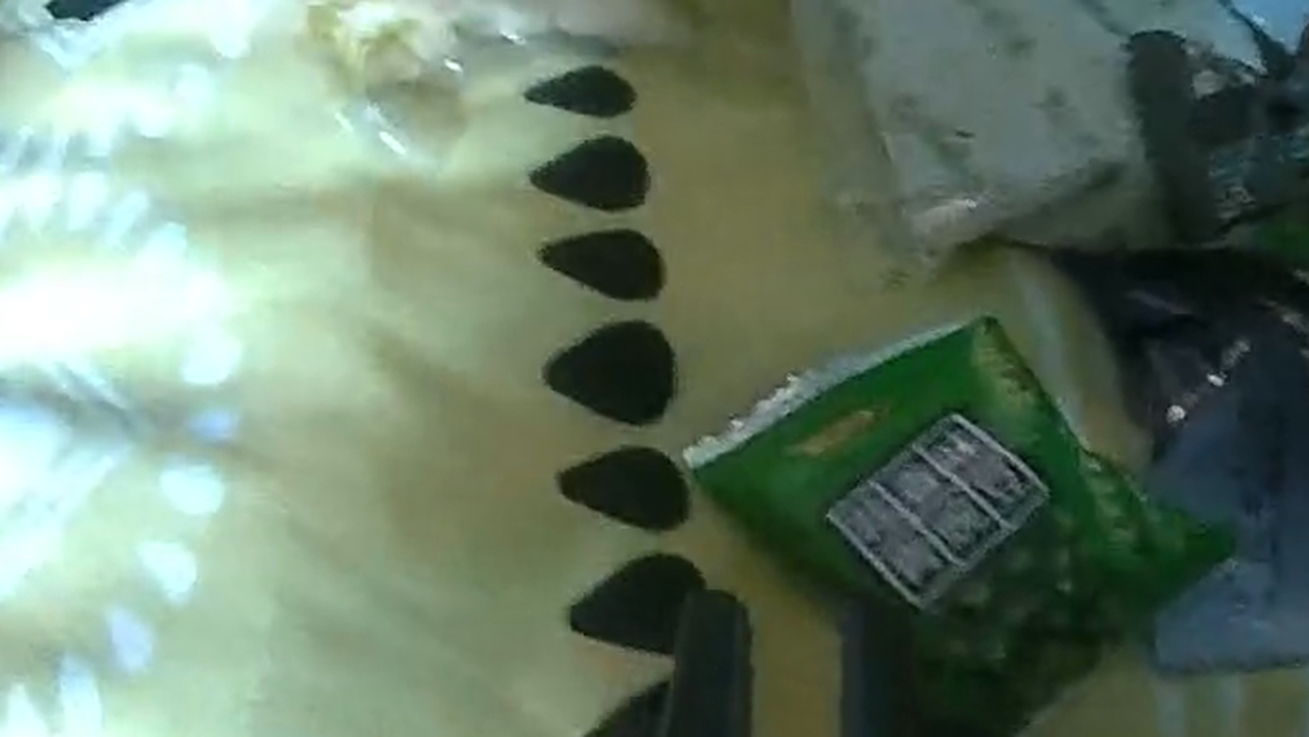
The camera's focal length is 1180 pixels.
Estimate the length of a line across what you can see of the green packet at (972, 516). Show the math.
Real size ~ 5.5 cm
Edges: (816, 370), (1111, 646)
Size in pixels = sqrt((1111 - 816)**2 + (646 - 370)**2) = 404 px
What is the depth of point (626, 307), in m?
0.168
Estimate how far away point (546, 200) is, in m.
0.175
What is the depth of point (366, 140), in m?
0.175
